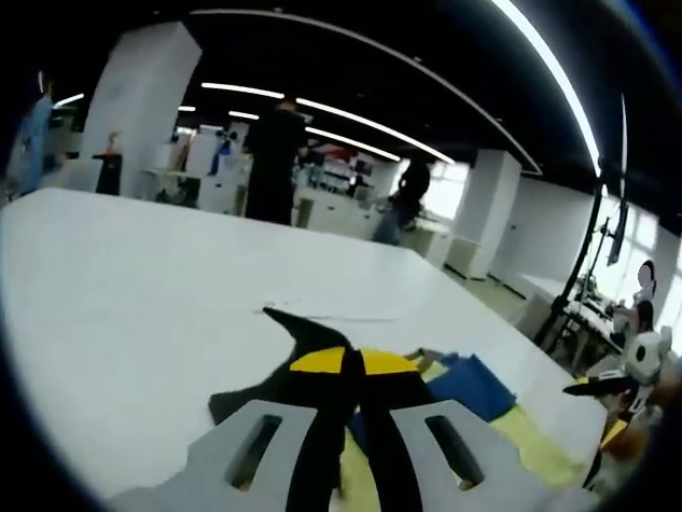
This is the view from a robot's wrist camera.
From the lens, the blue sleeve @ <465, 389> is about 0.9 feet away.
The distance of the spot at <273, 327> from the desks @ <220, 196> is about 6.7 feet.
The camera sees the desks @ <220, 196> at a depth of 6.4 feet.
The actual distance between the blue sleeve @ <465, 389> and the spot at <315, 207> is close to 7.3 feet.
The range from the camera to the spot at <315, 207> is 7.7 feet.
The spot at <364, 151> has a depth from the camera of 18.2 feet.
From the viewpoint of this photo, the spot at <412, 309> is 1.8 feet away.
Looking through the camera, the spot at <419, 331> is about 1.5 feet away.
